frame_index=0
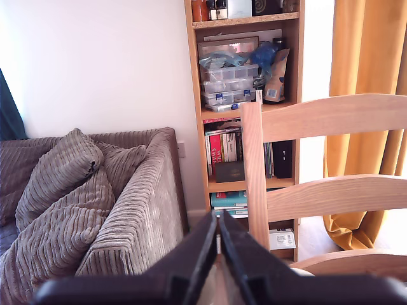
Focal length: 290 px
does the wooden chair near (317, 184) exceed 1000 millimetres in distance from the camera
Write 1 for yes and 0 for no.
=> 0
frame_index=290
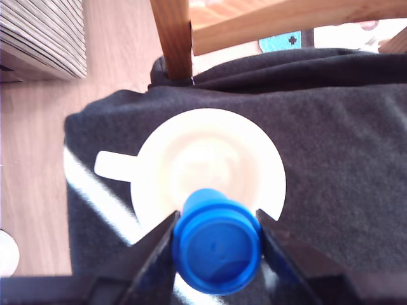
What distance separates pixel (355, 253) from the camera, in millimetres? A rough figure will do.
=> Estimated at 235 millimetres.
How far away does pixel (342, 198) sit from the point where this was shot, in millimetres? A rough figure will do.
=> Its depth is about 235 millimetres.
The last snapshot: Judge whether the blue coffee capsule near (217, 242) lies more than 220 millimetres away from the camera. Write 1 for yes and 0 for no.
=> 0
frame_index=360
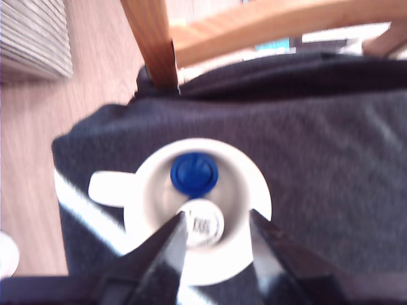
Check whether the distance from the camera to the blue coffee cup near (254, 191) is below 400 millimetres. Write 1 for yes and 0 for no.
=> 1
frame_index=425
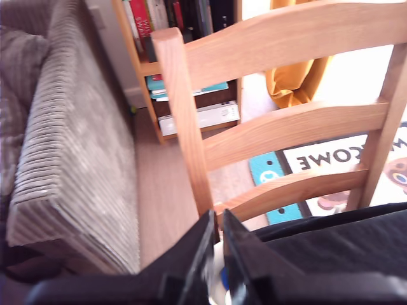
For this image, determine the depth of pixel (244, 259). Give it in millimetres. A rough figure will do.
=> Close to 86 millimetres.
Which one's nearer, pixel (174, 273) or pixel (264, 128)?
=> Pixel (174, 273), by the look of it.
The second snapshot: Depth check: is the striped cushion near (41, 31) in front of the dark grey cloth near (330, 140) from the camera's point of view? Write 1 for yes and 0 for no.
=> 0
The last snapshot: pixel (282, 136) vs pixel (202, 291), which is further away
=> Pixel (282, 136) is the more distant one.
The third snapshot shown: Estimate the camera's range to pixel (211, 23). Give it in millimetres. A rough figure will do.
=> 236 millimetres or so.
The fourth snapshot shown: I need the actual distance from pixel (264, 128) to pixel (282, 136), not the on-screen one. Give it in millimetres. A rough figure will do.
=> About 41 millimetres, straight-line.
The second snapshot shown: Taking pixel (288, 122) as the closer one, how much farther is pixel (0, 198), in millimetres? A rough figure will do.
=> 553 millimetres.
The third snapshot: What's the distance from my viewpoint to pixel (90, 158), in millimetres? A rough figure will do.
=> That's 237 millimetres.
